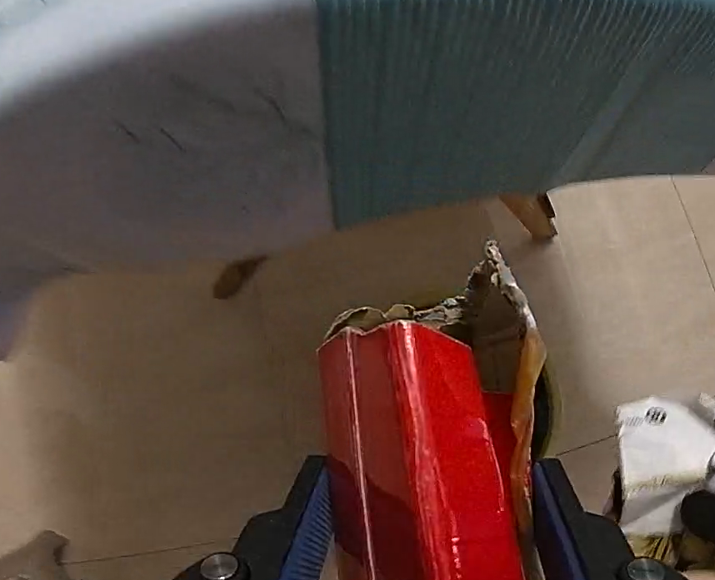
### Is the surface at <632, 40> at less than 0.09 m from the camera? Answer yes or no.
no

### Would you say the surface at <632, 257> is behind the surface at <522, 501>, depth-wise, from the camera's view? Answer yes or no.
yes

### Find the distance between the surface at <167, 169> and the camera. Round it.
0.16 m

### which of the surface at <584, 288> and the surface at <397, 87> does the camera see from farther away
the surface at <584, 288>

### How far into the scene is the surface at <102, 478>, counting from the camera? Round it.
0.69 m

